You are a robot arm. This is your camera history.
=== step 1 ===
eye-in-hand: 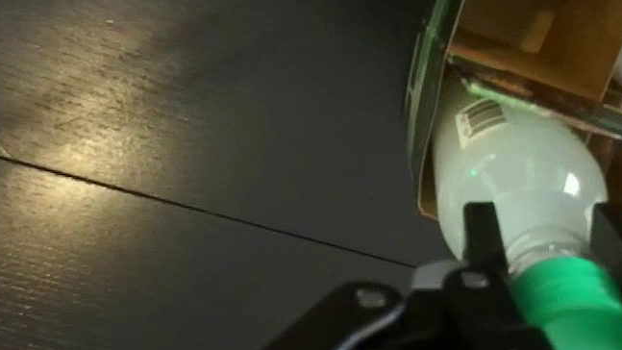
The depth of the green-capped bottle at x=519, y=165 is 0.175 metres.
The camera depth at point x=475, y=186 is 0.179 metres.
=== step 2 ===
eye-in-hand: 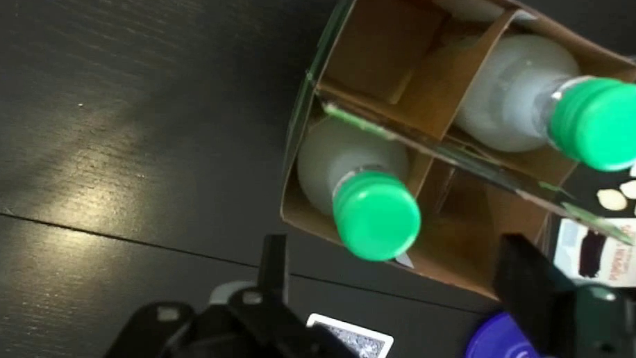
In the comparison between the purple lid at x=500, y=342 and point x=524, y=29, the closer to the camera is point x=524, y=29.
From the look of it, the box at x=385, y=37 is 0.289 metres from the camera.
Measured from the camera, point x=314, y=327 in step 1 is 0.114 metres away.
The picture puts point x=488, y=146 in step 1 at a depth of 0.185 metres.
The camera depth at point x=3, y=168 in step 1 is 0.378 metres.
